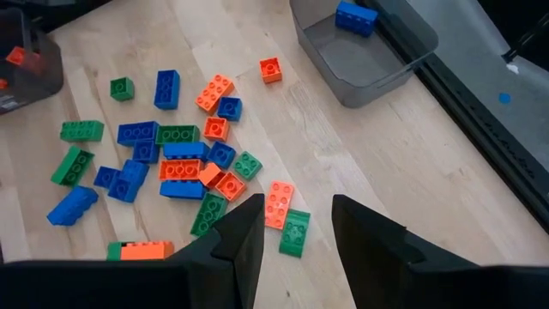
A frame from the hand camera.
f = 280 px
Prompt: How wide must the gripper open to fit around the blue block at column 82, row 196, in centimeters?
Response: Approx. 3.7 centimeters.

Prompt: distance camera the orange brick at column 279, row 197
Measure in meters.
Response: Approx. 0.395 meters.

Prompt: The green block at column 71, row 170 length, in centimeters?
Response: Approx. 6.2 centimeters.

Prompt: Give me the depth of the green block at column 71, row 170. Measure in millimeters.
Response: Approx. 446 millimeters.

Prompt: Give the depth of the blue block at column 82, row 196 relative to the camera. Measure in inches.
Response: Approx. 16.6 inches.

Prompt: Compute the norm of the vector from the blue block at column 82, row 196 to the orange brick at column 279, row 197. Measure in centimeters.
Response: Approx. 30.2 centimeters.

